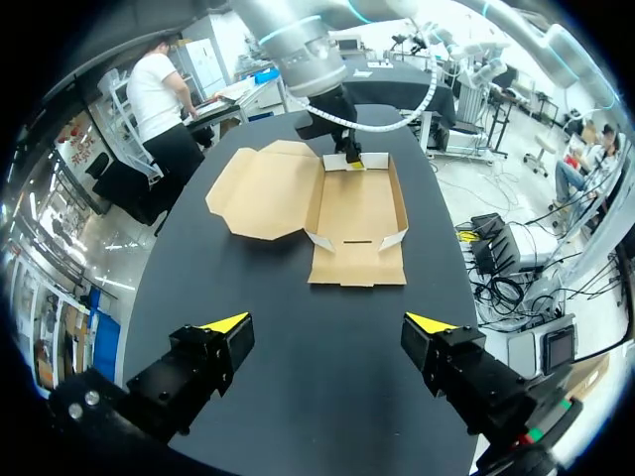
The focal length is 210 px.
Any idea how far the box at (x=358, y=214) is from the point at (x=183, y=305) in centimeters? 37.6 centimetres
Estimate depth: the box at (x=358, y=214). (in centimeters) 36.7 centimetres
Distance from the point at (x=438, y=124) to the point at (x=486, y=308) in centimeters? 144.3 centimetres
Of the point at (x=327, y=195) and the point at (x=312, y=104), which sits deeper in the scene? The point at (x=327, y=195)
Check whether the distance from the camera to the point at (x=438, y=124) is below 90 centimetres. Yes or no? No
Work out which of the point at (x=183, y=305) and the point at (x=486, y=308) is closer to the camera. The point at (x=183, y=305)
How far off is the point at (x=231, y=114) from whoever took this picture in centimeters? 108.3 centimetres
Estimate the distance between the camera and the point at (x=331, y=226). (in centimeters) 36.2 centimetres
